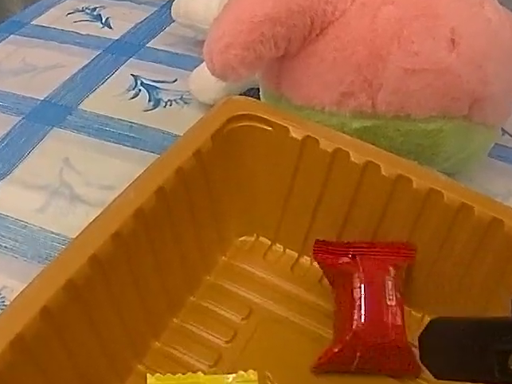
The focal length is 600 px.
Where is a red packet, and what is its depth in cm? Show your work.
Position in the image: (363, 272)
Edge pixels: (365, 242), (366, 372)
Size in the image = √((366 - 365)² + (372 - 242)²) = 130 px
Real size ≈ 6.1 cm
Depth = focal length · real size / size in the image = 600 · 6.1 / 130 = 28.2 cm
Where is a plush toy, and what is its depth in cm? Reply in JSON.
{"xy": [381, 35], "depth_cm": 26.9}
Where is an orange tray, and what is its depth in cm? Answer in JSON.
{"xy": [194, 272], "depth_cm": 28.7}
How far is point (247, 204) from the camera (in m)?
0.305
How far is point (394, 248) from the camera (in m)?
0.275
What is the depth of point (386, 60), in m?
0.273
